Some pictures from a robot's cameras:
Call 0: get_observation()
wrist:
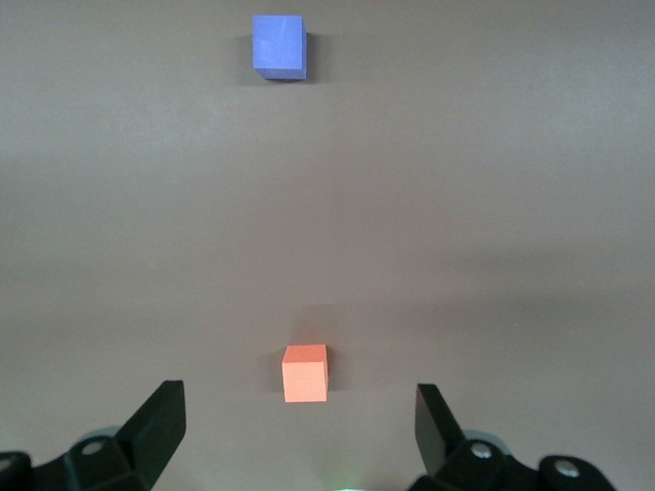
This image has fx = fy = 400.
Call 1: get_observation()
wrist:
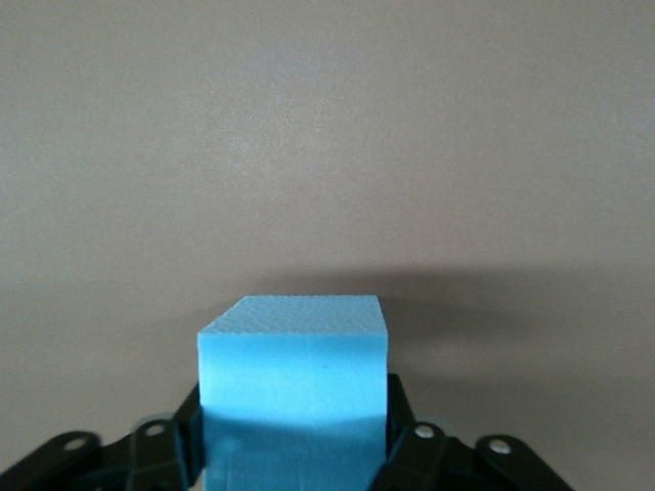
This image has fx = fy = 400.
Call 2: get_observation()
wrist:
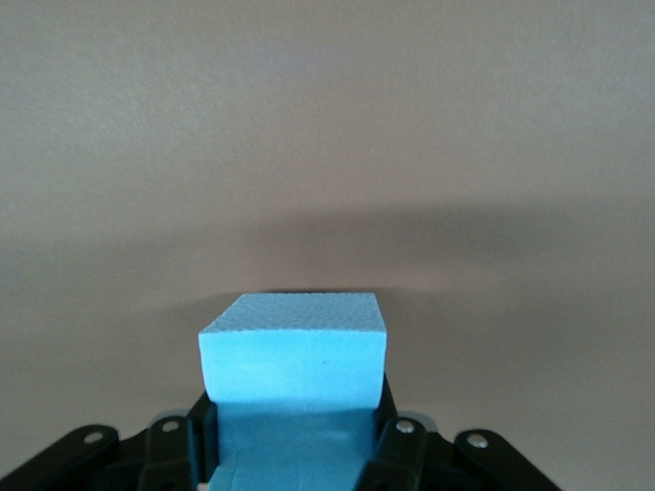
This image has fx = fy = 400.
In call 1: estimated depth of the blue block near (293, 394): 5 in
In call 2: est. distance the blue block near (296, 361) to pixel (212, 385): 1 in
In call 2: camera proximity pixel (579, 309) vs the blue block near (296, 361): the blue block near (296, 361)
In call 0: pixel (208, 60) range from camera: 21 in
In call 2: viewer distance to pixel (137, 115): 7 in
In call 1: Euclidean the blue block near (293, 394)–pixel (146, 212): 4 in
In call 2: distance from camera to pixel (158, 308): 7 in
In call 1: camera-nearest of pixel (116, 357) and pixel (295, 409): pixel (295, 409)
